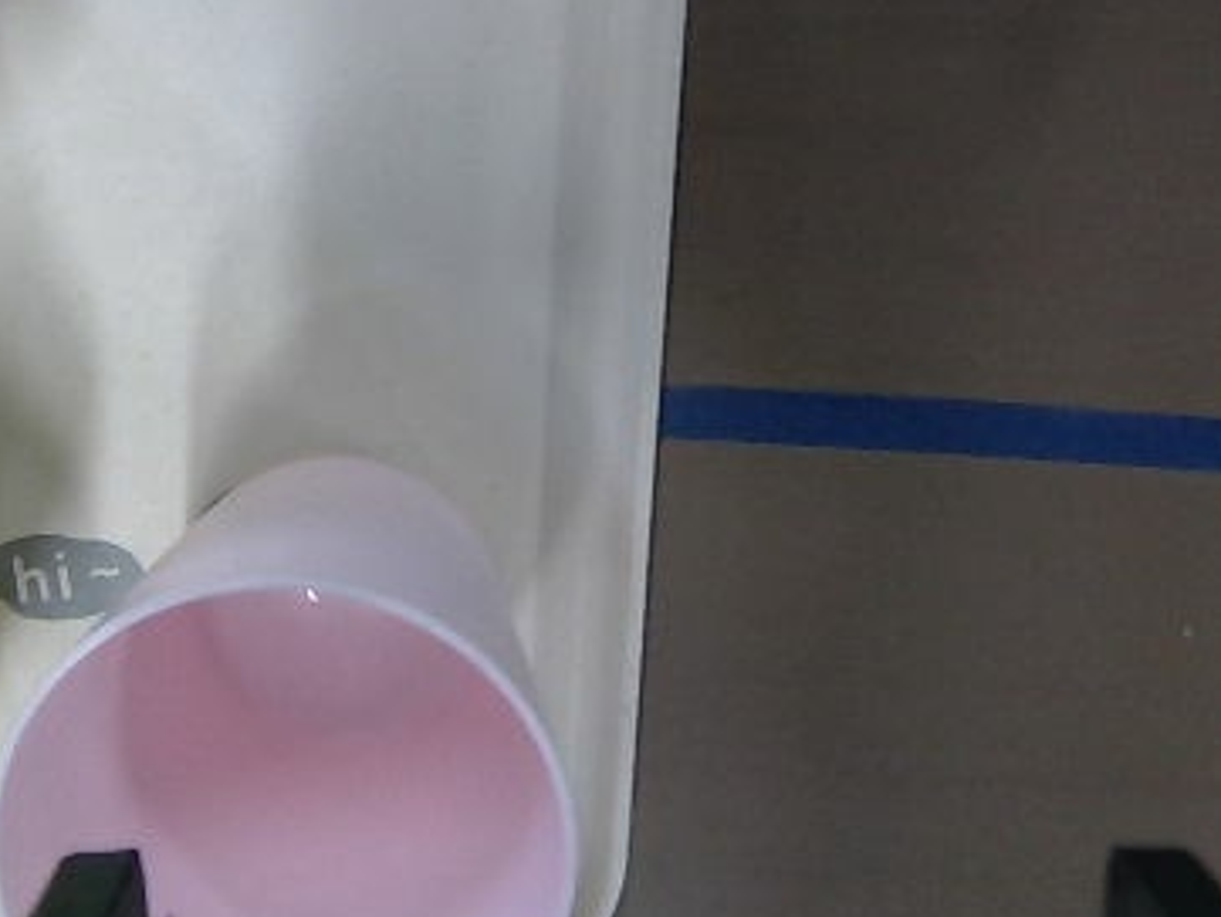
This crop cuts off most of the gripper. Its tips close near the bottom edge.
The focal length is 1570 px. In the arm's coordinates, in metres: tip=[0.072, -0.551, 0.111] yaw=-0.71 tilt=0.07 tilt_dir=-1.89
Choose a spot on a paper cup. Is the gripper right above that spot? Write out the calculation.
Paper cup: at (302, 725)
Spot straight below the gripper: (574, 519)
Gap right in the picture: about -0.050 m
Gap up in the picture: about -0.039 m
Picture right, in the arm's axes = (cos(yaw), sin(yaw)) = (cos(-0.71), sin(-0.71)) = (0.758, -0.652)
Picture up, in the arm's axes = (-sin(yaw), cos(yaw)) = (0.652, 0.758)
Move = gap right * picture right + gap up * picture up = -0.050 * (0.758, -0.652) + (-0.039) * (0.652, 0.758) = (-0.063, 0.003) m
New position = tip + move = (0.072, -0.551) + (-0.063, 0.003) = (0.009, -0.548) m
Distance to move = sqrt((-0.063)^2 + 0.003^2) = 0.063 m
Lined up (within 0.02 m)? 0.063 >= 0.02, so no
